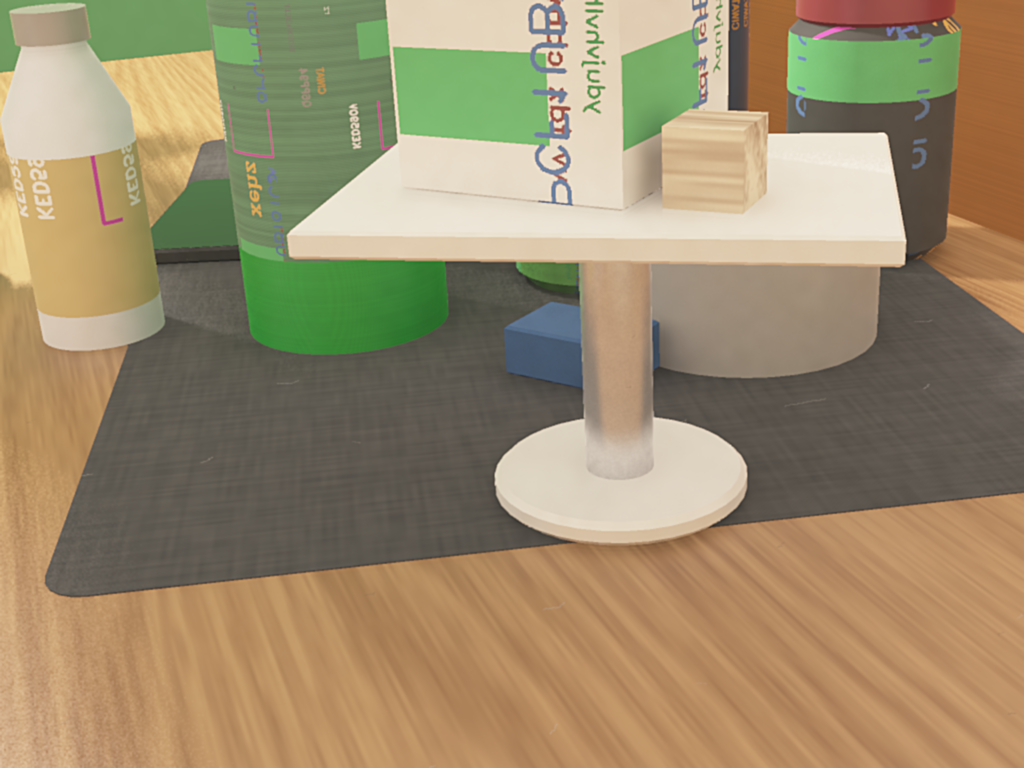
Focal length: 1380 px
### Who's closer to the camera, the jar at column 885, row 92 or pixel column 306, row 255?
Of the jar at column 885, row 92 and pixel column 306, row 255, the one in front from the camera's view is pixel column 306, row 255.

### For this image, determine the depth of the block at column 714, row 160.
The range from the camera to the block at column 714, row 160 is 362 mm.

### Going by depth from the camera, is pixel column 577, row 248 the nearer one relative to the bottle at column 78, row 187?
Yes.

### I'm wondering how far the bottle at column 78, row 187 is from the jar at column 885, row 92.
The 3D distance between the jar at column 885, row 92 and the bottle at column 78, row 187 comes to 348 mm.

### Nearer to camera: pixel column 386, row 568, or pixel column 934, row 199?
Looking at pixel column 386, row 568 and pixel column 934, row 199, the camera sits closer to pixel column 386, row 568.

### Report the depth value at pixel column 898, row 455.
Pixel column 898, row 455 sits 457 mm from the camera.

### Does pixel column 820, row 242 fall at a range of less than 440 mm from the camera?
Yes.

### camera to pixel column 833, row 230 distance pls
From the viewpoint of this photo, pixel column 833, row 230 is 347 mm away.

